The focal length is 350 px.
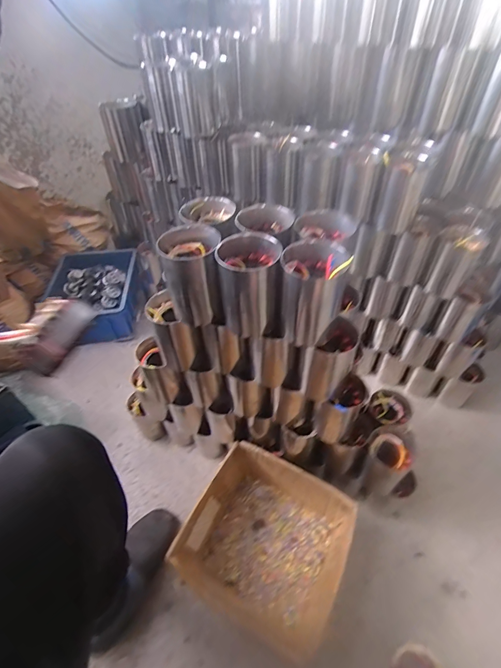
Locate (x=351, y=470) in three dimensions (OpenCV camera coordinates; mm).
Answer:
(223, 301, 761)

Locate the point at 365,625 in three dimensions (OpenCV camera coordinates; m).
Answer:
(0.224, 0.569, 0.675)

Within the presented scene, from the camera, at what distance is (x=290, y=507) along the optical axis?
0.824 meters

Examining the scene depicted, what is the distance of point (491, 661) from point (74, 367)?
1205 millimetres

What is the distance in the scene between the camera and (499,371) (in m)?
1.120

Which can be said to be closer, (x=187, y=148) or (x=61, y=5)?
(x=187, y=148)

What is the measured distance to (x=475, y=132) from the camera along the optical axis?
82.2 cm

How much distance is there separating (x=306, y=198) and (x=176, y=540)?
0.774m

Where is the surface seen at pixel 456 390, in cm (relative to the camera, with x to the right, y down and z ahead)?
(58.9, 16.1, 99.0)

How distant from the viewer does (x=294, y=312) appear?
0.515 meters

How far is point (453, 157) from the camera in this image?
878 mm

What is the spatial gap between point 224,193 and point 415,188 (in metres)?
0.449

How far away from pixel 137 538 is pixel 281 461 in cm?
35.9

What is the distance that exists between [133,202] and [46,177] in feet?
1.576

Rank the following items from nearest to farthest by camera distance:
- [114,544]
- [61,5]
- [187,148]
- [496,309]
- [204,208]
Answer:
[114,544]
[204,208]
[187,148]
[496,309]
[61,5]

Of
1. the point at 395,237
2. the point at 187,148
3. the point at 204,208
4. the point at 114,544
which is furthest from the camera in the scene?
the point at 187,148

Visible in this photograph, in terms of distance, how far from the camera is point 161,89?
787mm

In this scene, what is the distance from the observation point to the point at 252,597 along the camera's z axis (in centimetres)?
71.3

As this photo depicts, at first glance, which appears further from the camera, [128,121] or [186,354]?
[128,121]

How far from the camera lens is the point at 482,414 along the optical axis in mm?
1114

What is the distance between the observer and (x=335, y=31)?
0.817 m

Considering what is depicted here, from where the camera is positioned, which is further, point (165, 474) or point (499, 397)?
point (499, 397)

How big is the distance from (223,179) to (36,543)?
2.651ft
